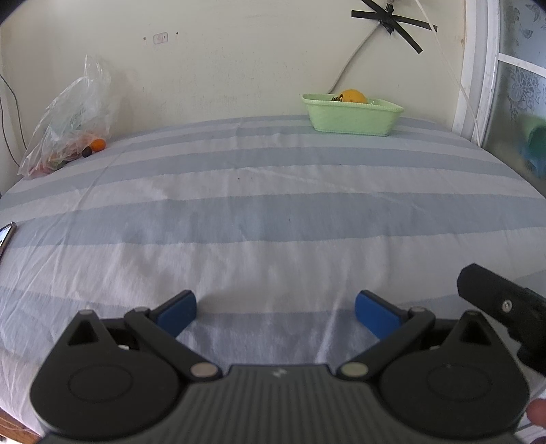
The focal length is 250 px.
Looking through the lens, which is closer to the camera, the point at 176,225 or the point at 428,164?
the point at 176,225

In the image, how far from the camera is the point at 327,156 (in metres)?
0.304

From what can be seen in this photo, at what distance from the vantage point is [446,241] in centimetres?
18.5

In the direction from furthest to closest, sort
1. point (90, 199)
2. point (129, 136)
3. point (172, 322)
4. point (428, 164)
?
1. point (129, 136)
2. point (428, 164)
3. point (90, 199)
4. point (172, 322)

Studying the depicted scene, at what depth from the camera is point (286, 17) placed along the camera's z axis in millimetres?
390

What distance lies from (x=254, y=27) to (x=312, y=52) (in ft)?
0.451

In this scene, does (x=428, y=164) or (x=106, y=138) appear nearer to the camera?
(x=428, y=164)

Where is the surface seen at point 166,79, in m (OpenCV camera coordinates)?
(-0.251, -0.341, 0.451)

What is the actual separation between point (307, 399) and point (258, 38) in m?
0.581

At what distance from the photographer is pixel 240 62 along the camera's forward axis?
450 millimetres

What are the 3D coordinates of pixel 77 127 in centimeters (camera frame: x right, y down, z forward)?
(-43.1, -22.6, 38.0)

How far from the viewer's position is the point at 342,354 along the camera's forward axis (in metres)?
0.126

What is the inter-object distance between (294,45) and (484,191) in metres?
0.458

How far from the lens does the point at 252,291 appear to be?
6.23 inches

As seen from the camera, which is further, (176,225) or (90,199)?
(90,199)

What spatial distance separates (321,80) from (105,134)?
1.642ft

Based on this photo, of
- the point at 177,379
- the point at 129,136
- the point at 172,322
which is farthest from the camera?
the point at 129,136

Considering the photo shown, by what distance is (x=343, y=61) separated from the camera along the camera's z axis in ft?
1.513

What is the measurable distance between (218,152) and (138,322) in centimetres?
29.1

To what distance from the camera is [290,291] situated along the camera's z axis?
158mm

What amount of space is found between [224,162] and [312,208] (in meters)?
0.140

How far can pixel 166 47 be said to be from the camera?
0.401 metres

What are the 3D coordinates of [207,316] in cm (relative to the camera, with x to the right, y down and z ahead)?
(-4.4, 5.1, 14.5)
